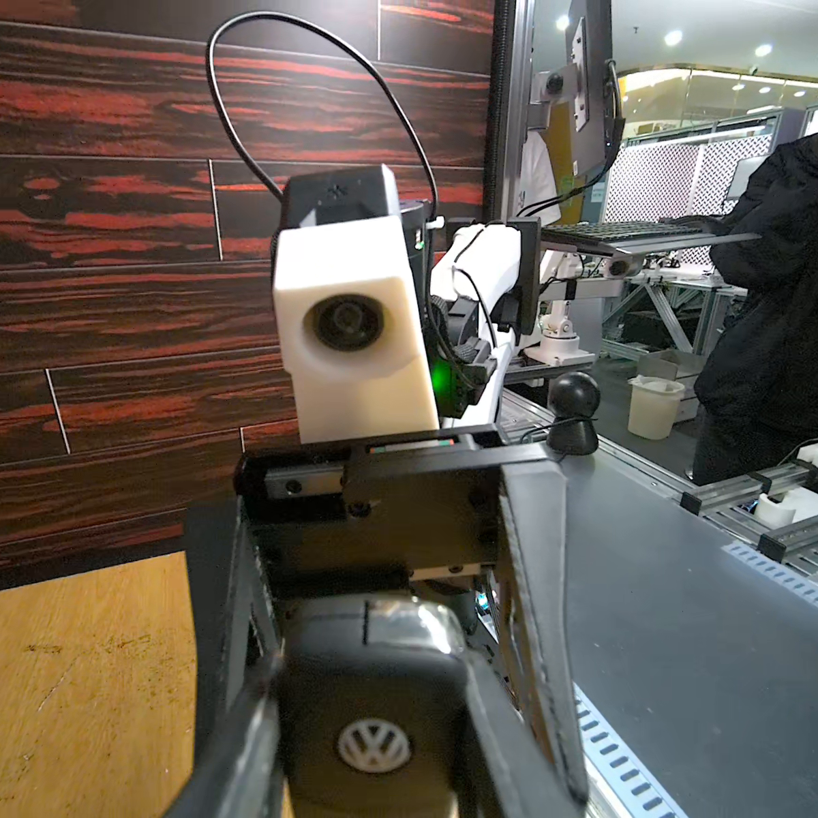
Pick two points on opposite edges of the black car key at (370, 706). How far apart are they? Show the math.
Physical size ~ 2.8 cm
Opposite edges: (280, 706), (464, 706)
Apparent size = 464 - 280 = 184 px
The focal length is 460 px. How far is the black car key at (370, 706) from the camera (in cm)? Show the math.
Distance from the camera = focal length * physical size / apparent size = 460 * 2.8 / 184 = 7.0 cm
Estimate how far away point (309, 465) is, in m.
0.160
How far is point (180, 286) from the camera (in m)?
0.585
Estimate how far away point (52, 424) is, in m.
0.580
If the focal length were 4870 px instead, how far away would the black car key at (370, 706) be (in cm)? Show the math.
Distance from the camera = focal length * physical size / apparent size = 4870 * 2.8 / 184 = 74.1 cm
